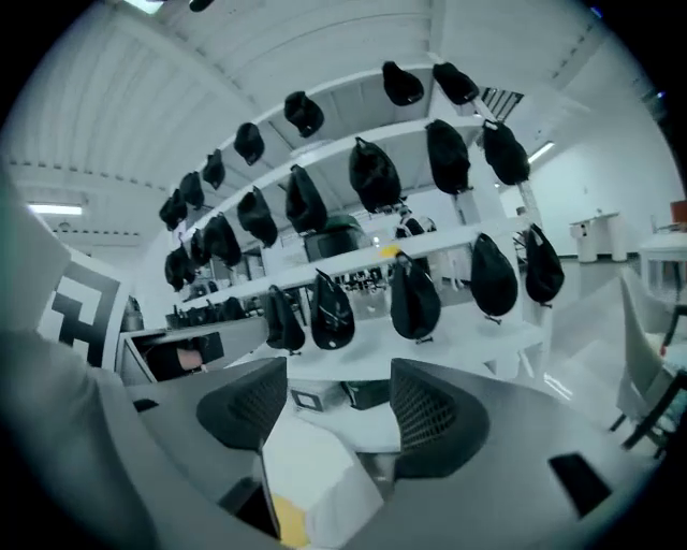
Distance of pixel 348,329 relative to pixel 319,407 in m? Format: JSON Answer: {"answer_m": 0.684}
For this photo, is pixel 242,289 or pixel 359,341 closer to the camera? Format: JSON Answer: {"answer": "pixel 242,289"}
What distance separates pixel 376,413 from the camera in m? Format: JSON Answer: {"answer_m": 0.743}
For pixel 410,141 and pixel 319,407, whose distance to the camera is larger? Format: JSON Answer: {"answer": "pixel 319,407"}
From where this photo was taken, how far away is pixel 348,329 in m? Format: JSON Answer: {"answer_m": 0.511}
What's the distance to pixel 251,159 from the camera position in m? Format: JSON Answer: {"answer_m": 0.585}
